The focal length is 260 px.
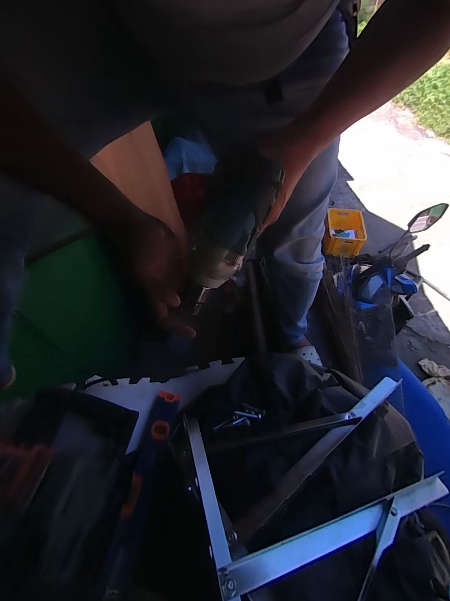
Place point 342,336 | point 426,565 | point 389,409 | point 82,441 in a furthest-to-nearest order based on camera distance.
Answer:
point 342,336 → point 389,409 → point 82,441 → point 426,565

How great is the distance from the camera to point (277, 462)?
0.452 meters

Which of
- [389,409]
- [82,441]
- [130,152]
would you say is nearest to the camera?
[82,441]

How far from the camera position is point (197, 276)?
0.842ft

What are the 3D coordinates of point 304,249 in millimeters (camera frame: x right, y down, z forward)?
(170, -109, 549)

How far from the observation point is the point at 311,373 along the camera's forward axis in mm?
536

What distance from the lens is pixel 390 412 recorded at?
546mm

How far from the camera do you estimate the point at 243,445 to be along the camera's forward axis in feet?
1.549

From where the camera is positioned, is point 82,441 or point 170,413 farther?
point 170,413

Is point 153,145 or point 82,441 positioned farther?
point 153,145

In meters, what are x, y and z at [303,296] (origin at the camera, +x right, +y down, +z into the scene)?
(0.213, -0.012, 0.692)

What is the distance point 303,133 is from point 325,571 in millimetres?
584

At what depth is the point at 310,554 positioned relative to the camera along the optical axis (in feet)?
1.247

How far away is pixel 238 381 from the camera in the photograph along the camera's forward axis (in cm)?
56.3

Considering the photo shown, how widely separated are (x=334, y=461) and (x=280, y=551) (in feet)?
0.507

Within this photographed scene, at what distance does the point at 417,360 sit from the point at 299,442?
2.057m

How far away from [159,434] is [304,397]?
310mm

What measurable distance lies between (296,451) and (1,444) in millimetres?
507

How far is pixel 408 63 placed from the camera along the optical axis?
29.8cm

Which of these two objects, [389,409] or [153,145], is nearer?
[389,409]

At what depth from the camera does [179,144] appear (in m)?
2.330

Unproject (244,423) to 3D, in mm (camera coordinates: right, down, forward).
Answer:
(37, 236, 491)

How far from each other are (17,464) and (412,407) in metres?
1.399
